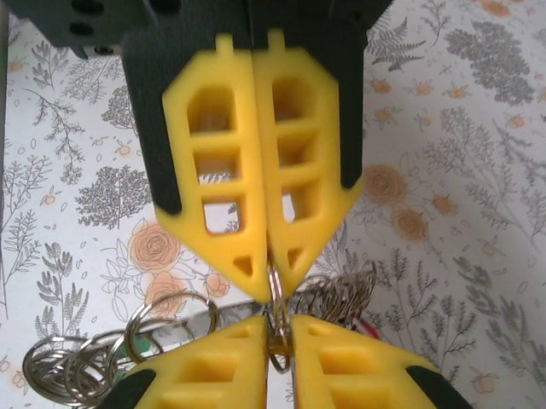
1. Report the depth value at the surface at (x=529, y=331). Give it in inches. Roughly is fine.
It's 9 inches away.
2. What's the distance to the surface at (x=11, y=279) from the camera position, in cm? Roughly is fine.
Around 24 centimeters.
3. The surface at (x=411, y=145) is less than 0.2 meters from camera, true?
no
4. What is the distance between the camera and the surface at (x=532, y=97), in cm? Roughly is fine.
Its depth is about 34 centimeters.
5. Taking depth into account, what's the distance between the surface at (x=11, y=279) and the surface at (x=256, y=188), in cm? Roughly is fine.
It's about 26 centimeters.
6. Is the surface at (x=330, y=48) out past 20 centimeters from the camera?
no
